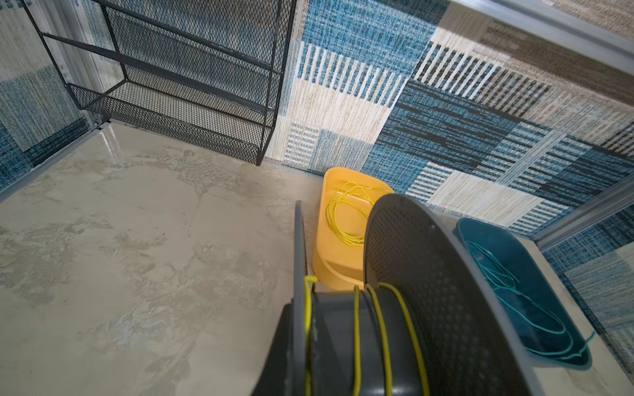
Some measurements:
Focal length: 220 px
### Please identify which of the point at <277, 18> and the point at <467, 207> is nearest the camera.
The point at <277, 18>.

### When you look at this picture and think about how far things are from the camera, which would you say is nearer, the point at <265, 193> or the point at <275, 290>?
The point at <275, 290>.

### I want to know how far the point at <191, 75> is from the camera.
About 46.0 cm.

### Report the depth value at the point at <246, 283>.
About 34.6 cm.

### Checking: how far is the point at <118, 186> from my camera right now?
About 40.0 cm.

